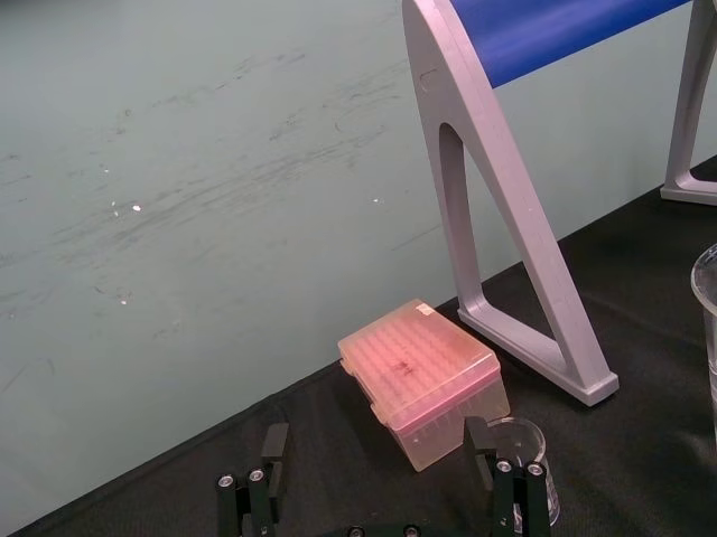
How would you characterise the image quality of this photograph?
The scene is adequately lit and reasonably clear, although the image is slightly soft.
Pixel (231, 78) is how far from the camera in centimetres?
59.5 cm
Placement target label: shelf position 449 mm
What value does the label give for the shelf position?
The label gives a shelf position of 449 mm.
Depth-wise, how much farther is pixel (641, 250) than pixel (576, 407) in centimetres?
10.2 cm
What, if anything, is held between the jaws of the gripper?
Nothing.
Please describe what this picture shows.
A black gripper is positioned over a dark surface that holds a translucent box with a pink lid, clear plastic or glass containers and a pale stand with a blue part, all in front of a scuffed grey-green wall.
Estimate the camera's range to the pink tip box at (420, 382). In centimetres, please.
27.2 cm
